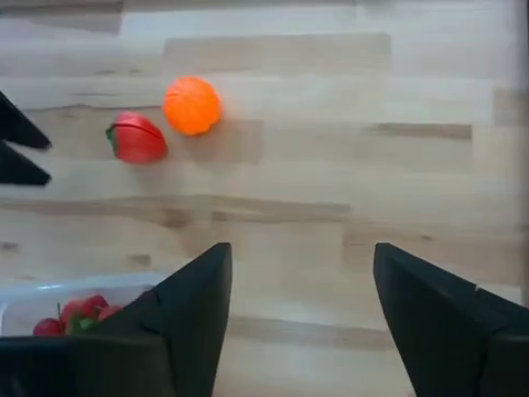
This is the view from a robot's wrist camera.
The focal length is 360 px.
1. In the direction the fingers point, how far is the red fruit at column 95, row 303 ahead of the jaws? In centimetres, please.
16.1 centimeters
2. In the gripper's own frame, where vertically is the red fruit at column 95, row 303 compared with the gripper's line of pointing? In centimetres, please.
down: 13.9 centimeters
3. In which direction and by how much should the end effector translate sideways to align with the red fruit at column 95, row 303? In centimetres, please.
left: 16.9 centimeters
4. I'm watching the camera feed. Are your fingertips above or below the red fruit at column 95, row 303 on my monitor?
above
